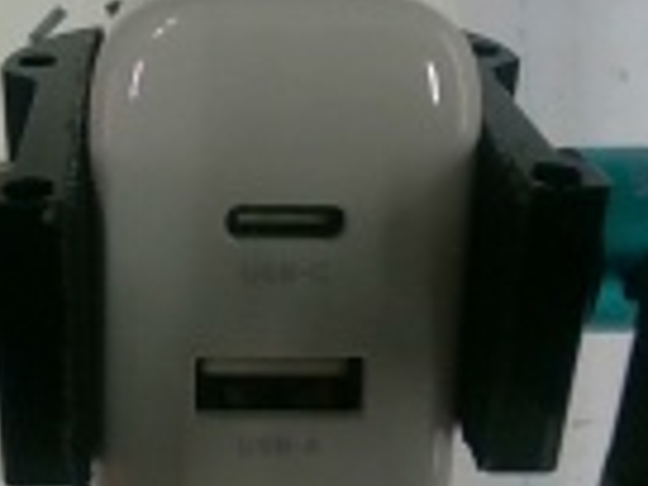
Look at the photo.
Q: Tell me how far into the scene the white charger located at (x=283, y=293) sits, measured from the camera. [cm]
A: ~9.5 cm.
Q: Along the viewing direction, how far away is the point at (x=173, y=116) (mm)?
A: ~90 mm.
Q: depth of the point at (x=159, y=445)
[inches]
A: ~3.9 in.
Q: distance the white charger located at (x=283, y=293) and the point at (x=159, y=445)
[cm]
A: ~1.9 cm.
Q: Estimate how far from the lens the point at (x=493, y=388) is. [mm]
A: ~96 mm.
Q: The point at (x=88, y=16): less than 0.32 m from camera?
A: Yep.
